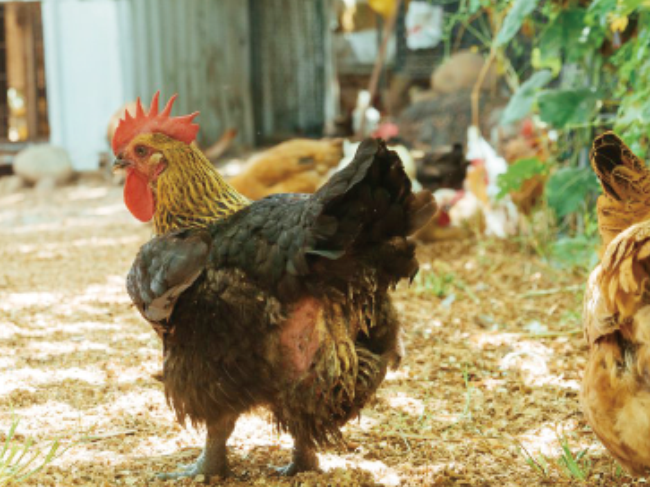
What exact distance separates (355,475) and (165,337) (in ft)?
2.30

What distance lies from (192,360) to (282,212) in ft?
1.69

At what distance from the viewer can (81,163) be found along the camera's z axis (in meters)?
12.8

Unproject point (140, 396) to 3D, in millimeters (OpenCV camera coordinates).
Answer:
(-708, 583, 4134)

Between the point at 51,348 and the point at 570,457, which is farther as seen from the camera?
the point at 51,348

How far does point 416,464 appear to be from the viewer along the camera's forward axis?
11.0ft

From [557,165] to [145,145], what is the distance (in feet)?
12.7

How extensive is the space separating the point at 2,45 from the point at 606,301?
513 inches

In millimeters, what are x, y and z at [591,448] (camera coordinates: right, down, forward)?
(828, 632, 3411)

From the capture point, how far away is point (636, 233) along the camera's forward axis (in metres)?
2.52

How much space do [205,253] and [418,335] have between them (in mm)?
1965

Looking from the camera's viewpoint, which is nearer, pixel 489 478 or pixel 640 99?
pixel 489 478

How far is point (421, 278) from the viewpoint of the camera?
6031 millimetres

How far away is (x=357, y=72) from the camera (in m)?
20.5

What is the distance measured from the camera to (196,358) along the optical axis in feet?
10.5

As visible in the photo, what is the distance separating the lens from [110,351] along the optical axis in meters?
4.78

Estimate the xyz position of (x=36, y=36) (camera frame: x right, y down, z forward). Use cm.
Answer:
(-373, -267, 1351)

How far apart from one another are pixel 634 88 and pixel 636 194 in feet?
7.69

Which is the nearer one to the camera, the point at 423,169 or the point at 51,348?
the point at 51,348

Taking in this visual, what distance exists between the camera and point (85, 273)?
677 centimetres

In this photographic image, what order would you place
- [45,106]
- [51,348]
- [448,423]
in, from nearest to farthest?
[448,423], [51,348], [45,106]

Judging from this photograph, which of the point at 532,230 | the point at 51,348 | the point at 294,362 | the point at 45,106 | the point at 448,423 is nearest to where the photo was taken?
the point at 294,362

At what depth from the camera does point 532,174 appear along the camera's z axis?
20.1 feet
